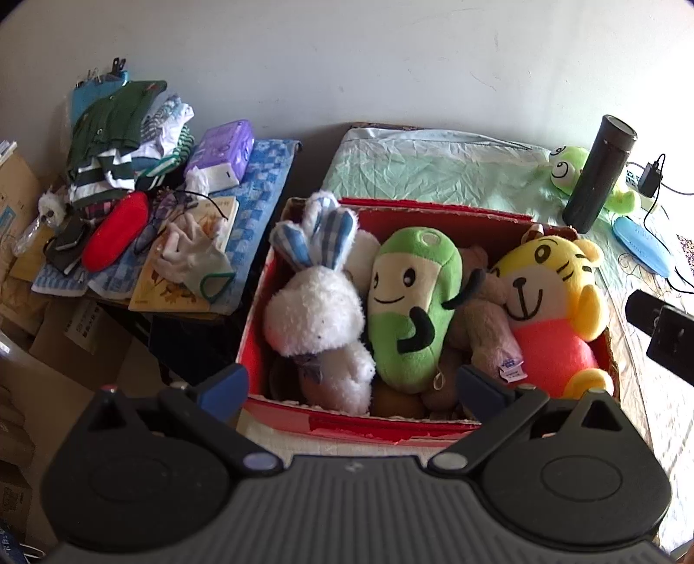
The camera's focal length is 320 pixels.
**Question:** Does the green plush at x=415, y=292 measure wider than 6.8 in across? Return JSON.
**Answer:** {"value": false}

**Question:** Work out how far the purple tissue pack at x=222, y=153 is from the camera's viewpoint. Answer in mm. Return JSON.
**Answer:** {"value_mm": 499}

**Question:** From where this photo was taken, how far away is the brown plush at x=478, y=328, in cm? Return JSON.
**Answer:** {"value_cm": 24.9}

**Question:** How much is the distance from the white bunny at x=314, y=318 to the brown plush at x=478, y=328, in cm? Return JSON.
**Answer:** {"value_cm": 13.1}

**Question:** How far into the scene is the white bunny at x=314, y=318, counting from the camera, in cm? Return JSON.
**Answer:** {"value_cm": 21.7}

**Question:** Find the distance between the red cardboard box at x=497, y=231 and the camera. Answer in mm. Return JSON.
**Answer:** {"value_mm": 298}

